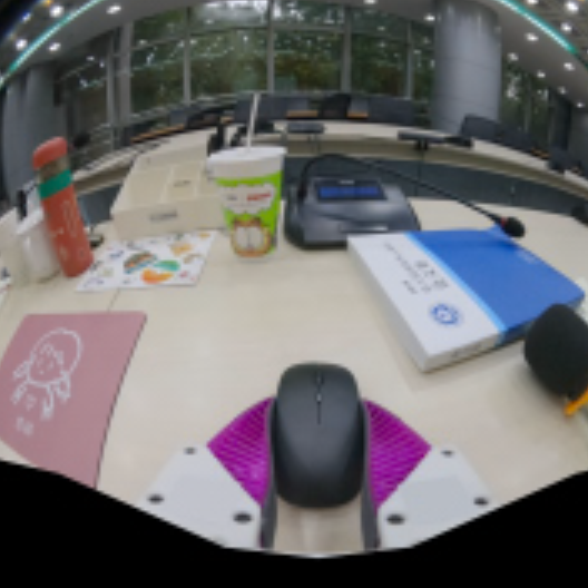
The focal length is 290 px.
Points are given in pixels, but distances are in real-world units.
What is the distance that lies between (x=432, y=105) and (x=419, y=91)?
162.6cm

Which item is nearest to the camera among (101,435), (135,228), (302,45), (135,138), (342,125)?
(101,435)

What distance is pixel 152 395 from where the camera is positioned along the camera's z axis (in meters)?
0.217

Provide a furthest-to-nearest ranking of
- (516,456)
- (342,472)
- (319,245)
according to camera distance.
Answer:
(319,245), (516,456), (342,472)

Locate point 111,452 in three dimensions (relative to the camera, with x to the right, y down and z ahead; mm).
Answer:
(-147, 124, 169)

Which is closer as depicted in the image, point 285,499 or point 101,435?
point 285,499

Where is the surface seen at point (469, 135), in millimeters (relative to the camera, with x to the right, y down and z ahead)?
(1973, -1843, 2538)

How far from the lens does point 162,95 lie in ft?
11.708

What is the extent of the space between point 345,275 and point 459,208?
381mm

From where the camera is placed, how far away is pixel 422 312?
0.814 ft

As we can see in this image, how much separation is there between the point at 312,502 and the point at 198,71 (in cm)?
525.1

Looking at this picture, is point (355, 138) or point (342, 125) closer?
point (355, 138)

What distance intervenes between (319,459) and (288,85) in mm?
5218

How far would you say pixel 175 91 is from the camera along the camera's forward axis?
3595 mm

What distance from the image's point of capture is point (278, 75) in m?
3.812

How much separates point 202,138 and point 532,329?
180.7 centimetres

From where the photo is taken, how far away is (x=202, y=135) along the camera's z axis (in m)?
1.684

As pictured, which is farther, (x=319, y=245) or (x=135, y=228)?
(x=135, y=228)

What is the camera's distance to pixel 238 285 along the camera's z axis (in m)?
0.335

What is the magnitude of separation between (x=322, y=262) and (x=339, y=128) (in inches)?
58.87

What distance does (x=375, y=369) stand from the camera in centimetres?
23.4

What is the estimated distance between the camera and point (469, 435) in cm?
17.3

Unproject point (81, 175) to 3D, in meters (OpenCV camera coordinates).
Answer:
(-1.313, -0.709, 1.295)
